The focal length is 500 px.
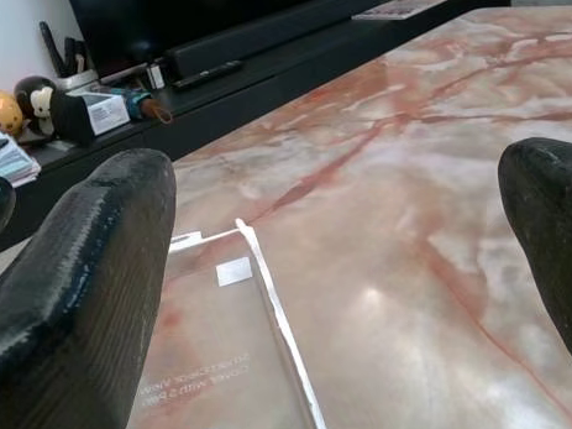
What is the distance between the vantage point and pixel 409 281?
0.25 metres

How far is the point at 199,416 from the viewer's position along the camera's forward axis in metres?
0.20

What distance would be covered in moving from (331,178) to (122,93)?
32.87 inches

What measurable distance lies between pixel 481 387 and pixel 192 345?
128 millimetres

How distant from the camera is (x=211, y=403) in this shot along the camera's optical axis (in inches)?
8.21

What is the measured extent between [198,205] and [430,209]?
6.38 inches

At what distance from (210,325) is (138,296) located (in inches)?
7.02

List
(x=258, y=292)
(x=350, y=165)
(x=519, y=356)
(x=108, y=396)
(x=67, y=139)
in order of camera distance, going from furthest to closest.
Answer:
(x=67, y=139)
(x=350, y=165)
(x=258, y=292)
(x=519, y=356)
(x=108, y=396)

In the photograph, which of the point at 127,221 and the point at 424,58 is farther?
the point at 424,58

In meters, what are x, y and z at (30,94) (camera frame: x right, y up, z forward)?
(-0.605, 0.283, 1.177)

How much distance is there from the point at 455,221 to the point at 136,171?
230 mm

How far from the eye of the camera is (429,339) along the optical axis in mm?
213

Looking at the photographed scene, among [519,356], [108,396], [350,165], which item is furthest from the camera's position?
[350,165]

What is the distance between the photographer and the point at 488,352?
0.661ft

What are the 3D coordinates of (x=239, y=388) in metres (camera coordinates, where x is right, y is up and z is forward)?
(-0.020, -0.073, 0.212)

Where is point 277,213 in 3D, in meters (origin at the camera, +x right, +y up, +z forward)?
(-0.006, 0.001, 0.328)

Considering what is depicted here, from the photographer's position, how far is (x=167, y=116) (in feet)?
3.43

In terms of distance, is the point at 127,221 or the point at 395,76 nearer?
the point at 127,221

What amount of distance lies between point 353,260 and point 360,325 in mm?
48

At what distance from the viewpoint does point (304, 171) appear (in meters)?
0.37

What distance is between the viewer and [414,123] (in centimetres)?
40.7

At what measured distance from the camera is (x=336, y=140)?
40.9 centimetres

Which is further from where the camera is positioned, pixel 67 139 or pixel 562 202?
pixel 67 139
